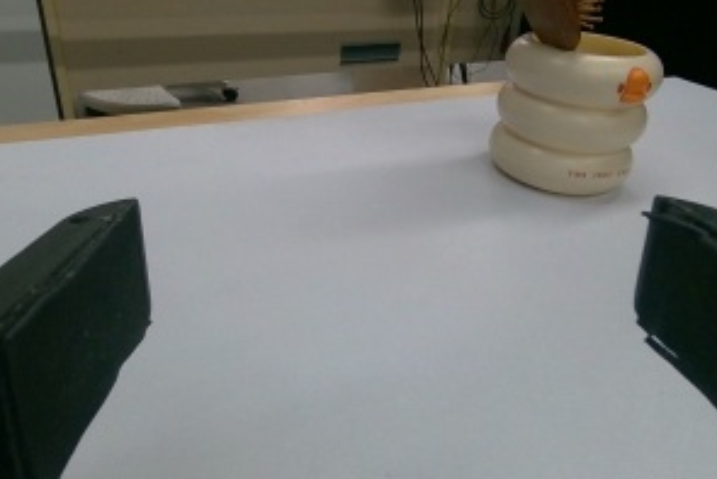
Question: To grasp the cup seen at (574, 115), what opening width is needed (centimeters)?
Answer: About 10.0 cm across.

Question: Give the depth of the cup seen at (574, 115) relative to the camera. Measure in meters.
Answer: Looks like 0.345 m.

